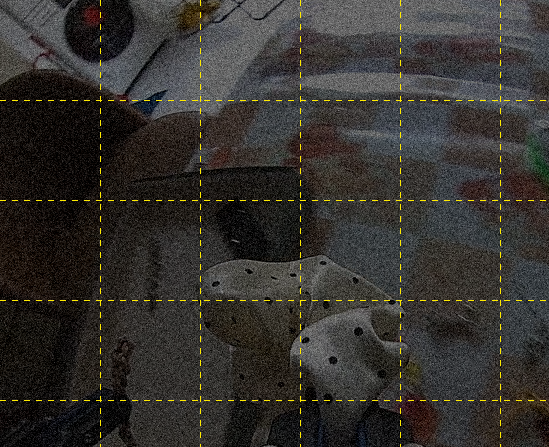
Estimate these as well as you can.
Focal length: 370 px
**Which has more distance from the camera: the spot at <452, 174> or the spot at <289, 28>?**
spot at <289, 28>

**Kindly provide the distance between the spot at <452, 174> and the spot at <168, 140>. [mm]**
576

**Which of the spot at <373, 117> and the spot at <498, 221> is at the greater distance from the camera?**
spot at <373, 117>

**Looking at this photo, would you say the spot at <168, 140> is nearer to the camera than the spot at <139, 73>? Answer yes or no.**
yes

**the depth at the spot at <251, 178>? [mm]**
305

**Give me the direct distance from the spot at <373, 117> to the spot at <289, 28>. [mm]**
232

